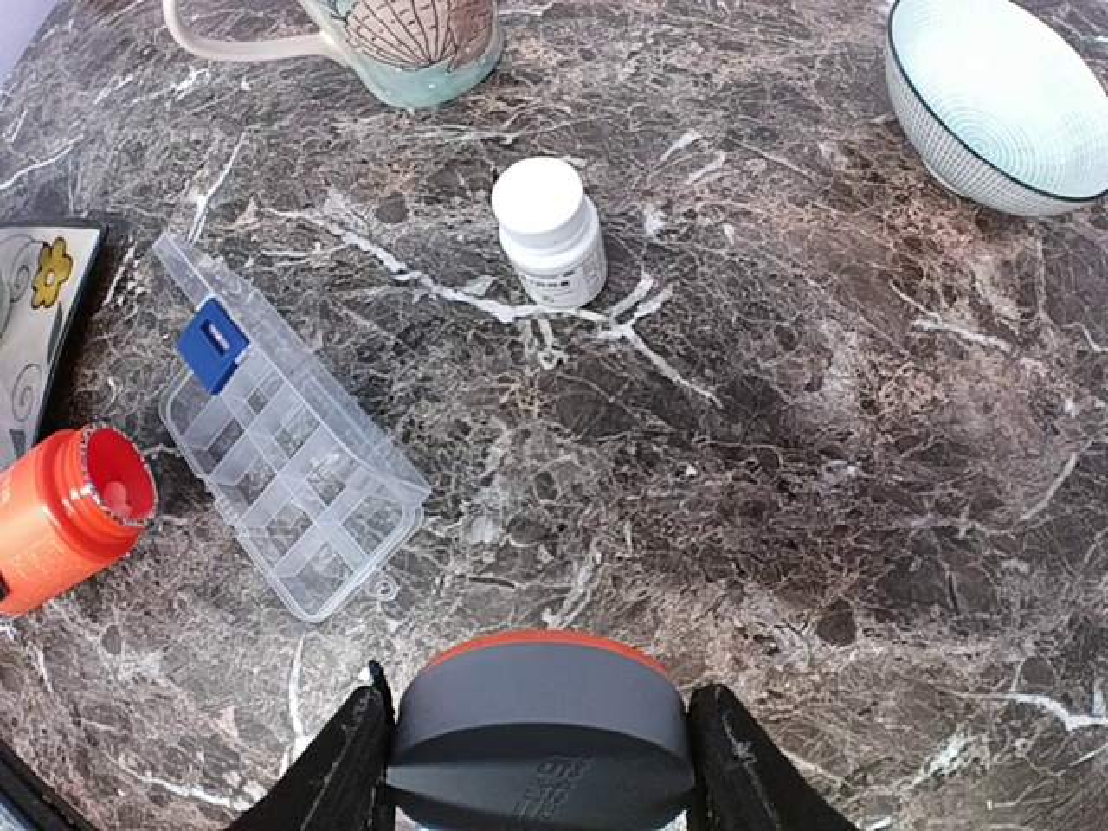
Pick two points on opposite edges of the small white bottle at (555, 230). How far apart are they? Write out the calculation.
Physical size ≈ 3.2 cm
Edges: (507, 255), (597, 210)
Size in the image = √((597 − 507)² + (255 − 210)²) = 101 px
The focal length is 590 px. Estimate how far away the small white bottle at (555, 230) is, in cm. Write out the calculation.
Distance = focal length × physical size / size in the image = 590 × 3.2 / 101 = 18.7 cm
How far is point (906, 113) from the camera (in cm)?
17.2
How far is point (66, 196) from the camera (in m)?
0.311
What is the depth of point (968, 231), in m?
0.202
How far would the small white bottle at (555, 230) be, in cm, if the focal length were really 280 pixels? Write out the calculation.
Distance = focal length × physical size / size in the image = 280 × 3.2 / 101 = 8.9 cm
